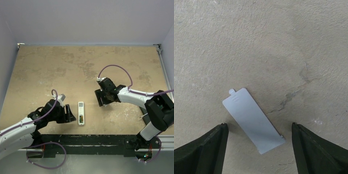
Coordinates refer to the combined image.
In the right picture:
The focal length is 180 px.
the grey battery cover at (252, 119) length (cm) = 7
